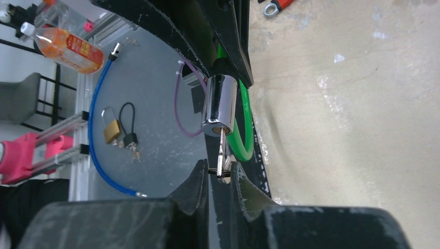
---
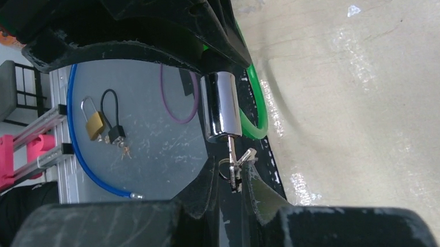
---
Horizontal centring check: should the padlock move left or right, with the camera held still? right
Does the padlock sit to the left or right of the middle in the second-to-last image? left
